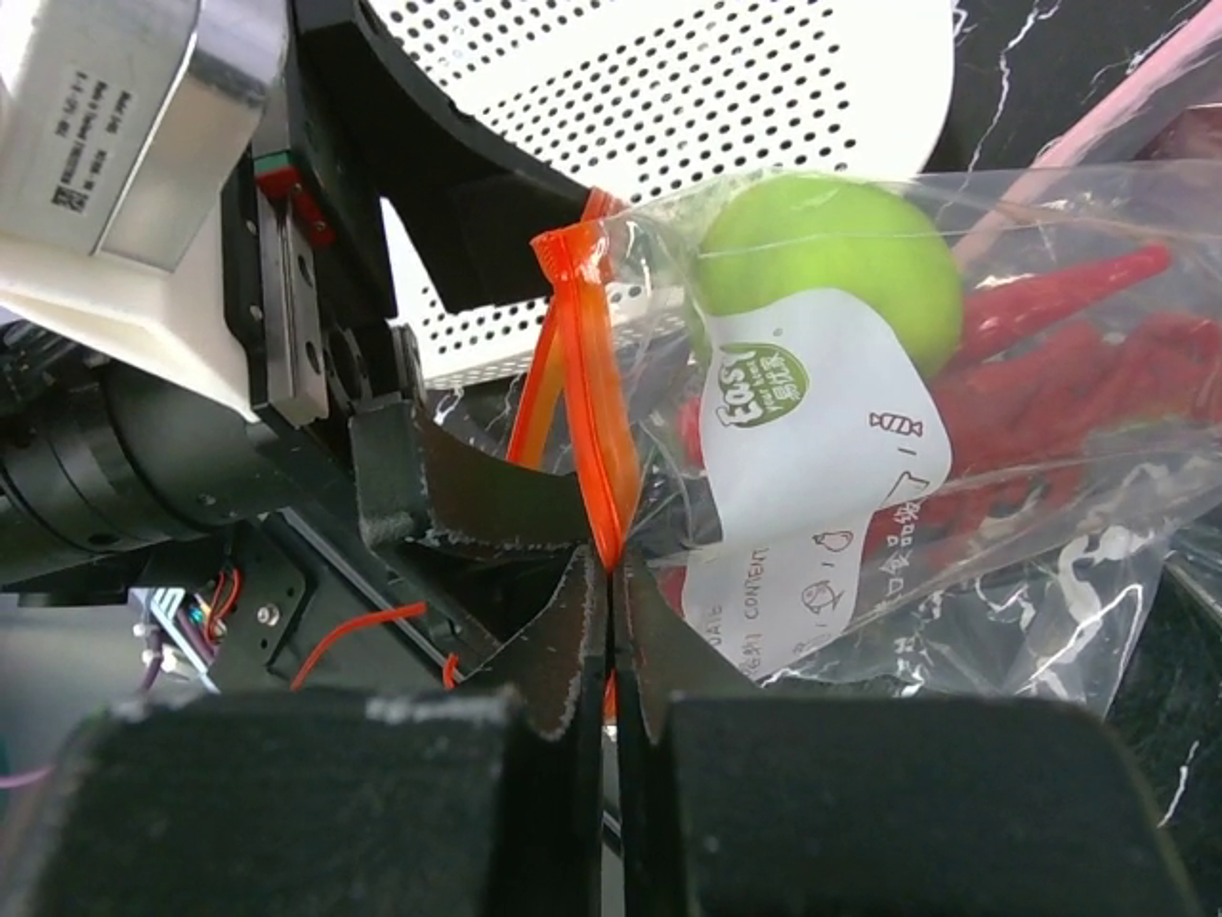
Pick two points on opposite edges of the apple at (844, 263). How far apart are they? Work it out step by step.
Actual size ~ 6.5 cm
Edges: (712, 223), (961, 299)
Apparent size = sqrt((961 - 712)**2 + (299 - 223)**2) = 260 px
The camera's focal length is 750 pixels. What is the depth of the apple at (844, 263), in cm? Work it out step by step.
Distance = focal length * actual size / apparent size = 750 * 6.5 / 260 = 18.8 cm
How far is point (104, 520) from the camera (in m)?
0.16
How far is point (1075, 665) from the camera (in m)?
0.29
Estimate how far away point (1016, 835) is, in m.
0.03
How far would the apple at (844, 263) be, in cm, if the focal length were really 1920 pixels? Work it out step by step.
Distance = focal length * actual size / apparent size = 1920 * 6.5 / 260 = 48.0 cm
